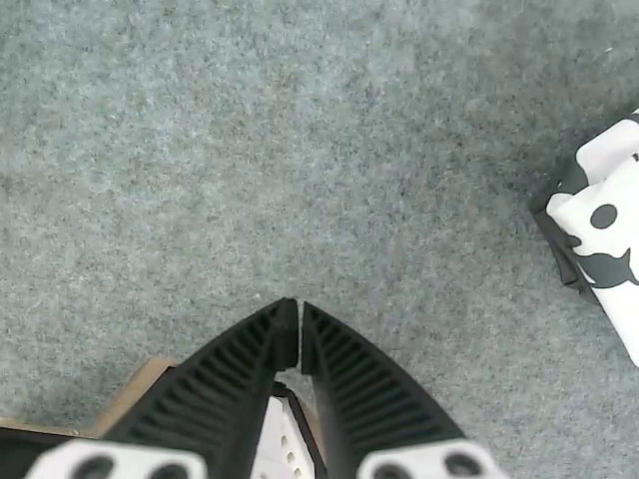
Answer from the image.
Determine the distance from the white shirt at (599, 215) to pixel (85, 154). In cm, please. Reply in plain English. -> distance from the white shirt at (599, 215) to pixel (85, 154) is roughly 22.5 centimetres
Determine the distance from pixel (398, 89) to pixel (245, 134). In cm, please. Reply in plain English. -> distance from pixel (398, 89) to pixel (245, 134) is roughly 7.4 centimetres
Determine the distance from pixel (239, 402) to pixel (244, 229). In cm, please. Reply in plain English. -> distance from pixel (239, 402) to pixel (244, 229) is roughly 13.7 centimetres
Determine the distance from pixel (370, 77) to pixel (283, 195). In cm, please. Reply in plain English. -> distance from pixel (370, 77) to pixel (283, 195) is roughly 6.8 centimetres
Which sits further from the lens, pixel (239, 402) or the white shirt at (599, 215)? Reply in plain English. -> Comparing how far the white shirt at (599, 215) and pixel (239, 402) are from the camera, the farther is the white shirt at (599, 215).
